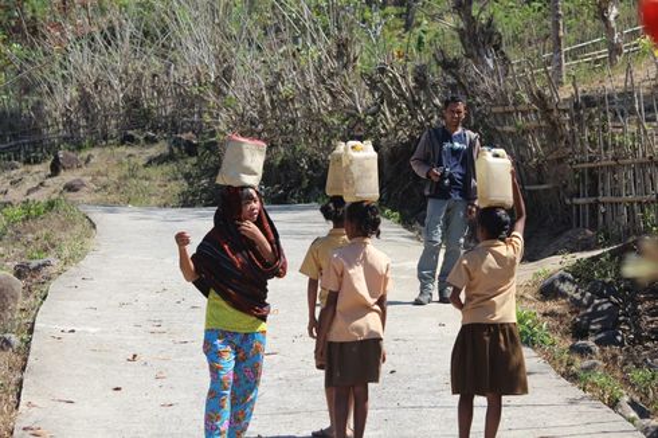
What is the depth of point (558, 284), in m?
16.27
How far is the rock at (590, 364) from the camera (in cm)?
1248.6
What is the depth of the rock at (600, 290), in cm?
1487.9
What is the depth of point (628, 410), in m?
10.97
